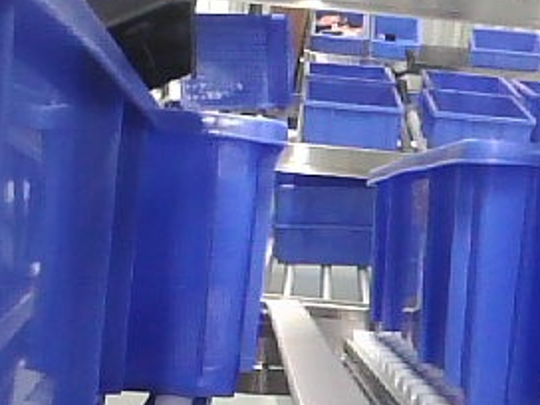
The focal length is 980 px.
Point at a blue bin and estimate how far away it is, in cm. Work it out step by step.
Location: (205, 203)
Endpoints: (179, 393), (218, 116)
Size in pixels = √((218 - 179)² + (393 - 116)²) = 280 px
Physical size ≈ 16.7 cm
Depth = focal length × physical size / size in pixels = 980 × 16.7 / 280 = 58.5 cm
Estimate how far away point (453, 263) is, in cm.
64.3
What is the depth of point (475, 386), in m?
0.616
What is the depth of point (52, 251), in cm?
33.8
